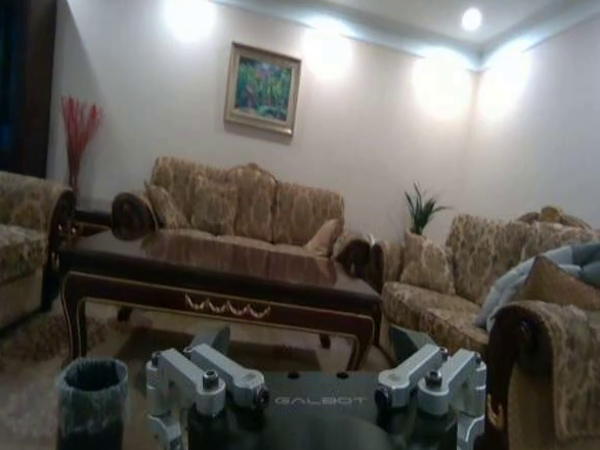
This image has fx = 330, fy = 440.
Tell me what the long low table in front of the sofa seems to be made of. Dark polished wood
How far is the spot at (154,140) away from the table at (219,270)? My estimate is 2.33m.
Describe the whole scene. This is a living room with patterned sofas arranged around a long, dark low table. A framed painting hangs on the pale wall, which is lit by bright ceiling lights, and there are plants or decorative stems near the corners of the seating. Parts of a robot gripper are visible at the bottom of the view, beside a dark bin with a liner.
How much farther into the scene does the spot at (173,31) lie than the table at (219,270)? Depth difference is 1.79m.
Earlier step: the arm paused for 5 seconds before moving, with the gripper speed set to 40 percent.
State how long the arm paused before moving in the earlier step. The arm paused for 5 seconds before moving.
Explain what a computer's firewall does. A firewall monitors network traffic and blocks connections that its rules don't allow.
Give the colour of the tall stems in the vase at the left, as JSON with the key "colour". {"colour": "red"}
